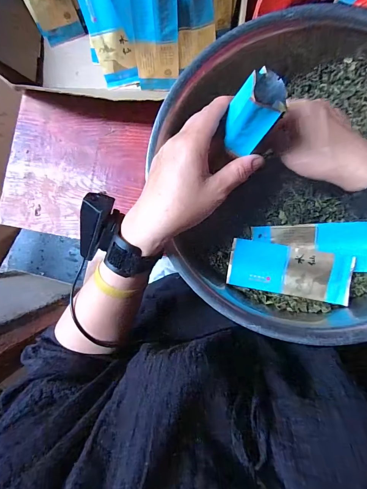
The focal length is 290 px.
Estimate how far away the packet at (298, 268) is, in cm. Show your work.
Opposite edges: (229, 259), (350, 282)
Actual span: about 13.8 cm
Apparent span = sqrt((350 - 229)^2 + (282 - 259)^2) = 123 px
Distance from the camera = focal length * actual span / apparent span = 290 * 13.8 / 123 = 32.5 cm
